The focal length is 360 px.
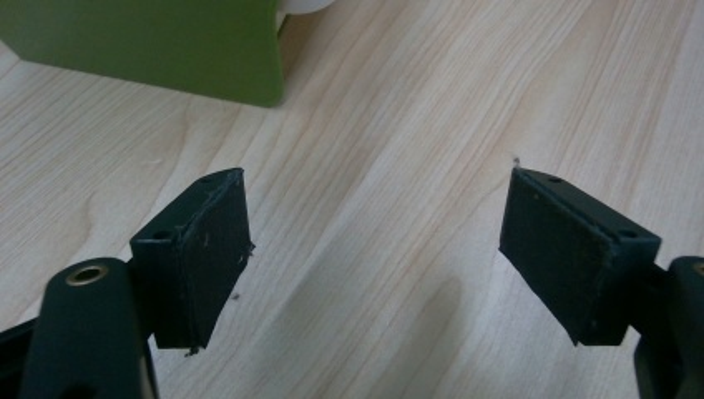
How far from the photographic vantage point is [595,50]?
0.575 feet

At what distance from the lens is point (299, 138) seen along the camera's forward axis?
153mm

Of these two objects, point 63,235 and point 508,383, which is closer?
point 508,383

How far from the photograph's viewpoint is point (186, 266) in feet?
0.23

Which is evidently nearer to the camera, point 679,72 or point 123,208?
point 123,208

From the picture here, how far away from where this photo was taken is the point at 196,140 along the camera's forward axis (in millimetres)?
154

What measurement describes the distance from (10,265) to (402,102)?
0.17m

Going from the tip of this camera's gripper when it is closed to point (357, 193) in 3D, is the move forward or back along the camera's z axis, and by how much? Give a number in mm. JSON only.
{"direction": "forward", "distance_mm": 30}

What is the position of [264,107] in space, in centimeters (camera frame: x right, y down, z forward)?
(-3.9, -4.1, 16.1)

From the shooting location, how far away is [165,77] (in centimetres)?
16.1

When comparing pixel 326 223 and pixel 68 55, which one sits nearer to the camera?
pixel 326 223

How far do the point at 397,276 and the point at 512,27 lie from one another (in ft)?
0.47

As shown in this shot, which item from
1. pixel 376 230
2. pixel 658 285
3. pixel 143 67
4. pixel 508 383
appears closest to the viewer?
pixel 658 285

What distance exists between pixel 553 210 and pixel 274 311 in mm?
90

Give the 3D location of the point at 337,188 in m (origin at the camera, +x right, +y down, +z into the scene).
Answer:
(-0.006, -0.004, 0.143)

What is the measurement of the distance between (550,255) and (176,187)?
0.434 ft

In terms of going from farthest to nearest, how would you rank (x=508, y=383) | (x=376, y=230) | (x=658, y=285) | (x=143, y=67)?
(x=143, y=67), (x=376, y=230), (x=508, y=383), (x=658, y=285)

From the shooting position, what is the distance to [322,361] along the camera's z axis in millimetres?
115

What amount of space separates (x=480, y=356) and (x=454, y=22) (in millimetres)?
158

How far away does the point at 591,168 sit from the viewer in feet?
0.48

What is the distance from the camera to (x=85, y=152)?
0.15 m

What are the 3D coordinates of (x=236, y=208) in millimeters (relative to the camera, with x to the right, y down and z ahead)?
(-31, 2, 96)

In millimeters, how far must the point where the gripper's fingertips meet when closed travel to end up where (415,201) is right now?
32

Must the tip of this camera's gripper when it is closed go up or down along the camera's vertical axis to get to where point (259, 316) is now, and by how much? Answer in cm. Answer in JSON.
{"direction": "down", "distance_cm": 3.8}

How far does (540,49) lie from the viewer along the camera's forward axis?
0.577 ft

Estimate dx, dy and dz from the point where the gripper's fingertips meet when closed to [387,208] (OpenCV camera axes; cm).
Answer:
(0.4, 0.1, 2.7)

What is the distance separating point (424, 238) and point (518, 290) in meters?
0.04
